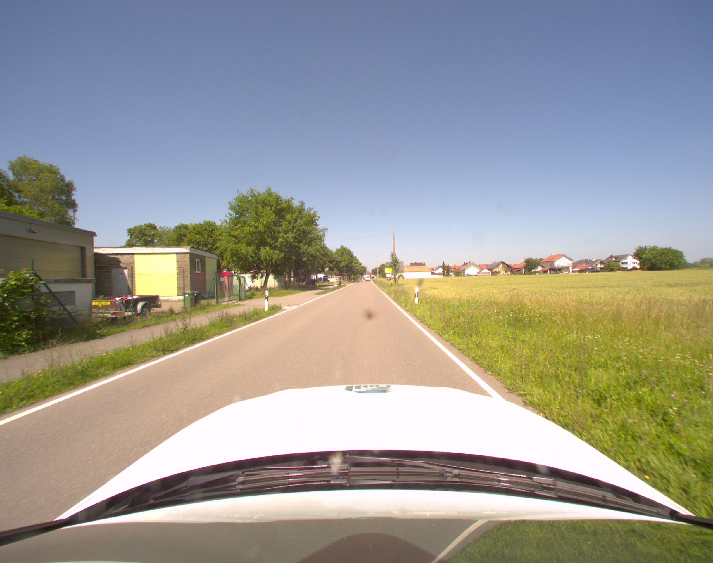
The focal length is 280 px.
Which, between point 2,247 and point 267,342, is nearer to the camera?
point 267,342

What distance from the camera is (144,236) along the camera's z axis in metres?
64.5

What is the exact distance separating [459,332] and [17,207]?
177 ft

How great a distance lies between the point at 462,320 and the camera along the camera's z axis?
7628 millimetres

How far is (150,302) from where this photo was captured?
40.4 ft

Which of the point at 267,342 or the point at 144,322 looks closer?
the point at 267,342

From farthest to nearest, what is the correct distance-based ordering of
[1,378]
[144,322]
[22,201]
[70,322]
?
[22,201]
[144,322]
[70,322]
[1,378]

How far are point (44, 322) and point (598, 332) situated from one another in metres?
12.4

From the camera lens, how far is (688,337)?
4.81 m

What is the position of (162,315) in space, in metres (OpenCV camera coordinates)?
(-7.84, 1.37, 11.75)

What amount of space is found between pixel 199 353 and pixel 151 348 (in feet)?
3.61

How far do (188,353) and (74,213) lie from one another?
53.1 meters

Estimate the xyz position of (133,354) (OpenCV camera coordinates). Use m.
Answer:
(-4.39, 1.42, 5.75)

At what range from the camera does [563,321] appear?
6807 millimetres

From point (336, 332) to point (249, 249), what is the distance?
28.2m

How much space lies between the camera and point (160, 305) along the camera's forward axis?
12775 millimetres

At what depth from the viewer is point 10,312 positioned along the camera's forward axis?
6.66 meters

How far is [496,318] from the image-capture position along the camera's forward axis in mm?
8245

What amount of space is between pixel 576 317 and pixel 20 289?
13111 millimetres

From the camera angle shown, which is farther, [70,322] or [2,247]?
[2,247]

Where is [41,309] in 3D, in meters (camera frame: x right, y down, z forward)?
(-7.67, 0.67, 7.14)

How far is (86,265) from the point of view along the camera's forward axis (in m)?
18.2

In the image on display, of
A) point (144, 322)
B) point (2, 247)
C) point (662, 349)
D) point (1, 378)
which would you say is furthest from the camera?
point (2, 247)
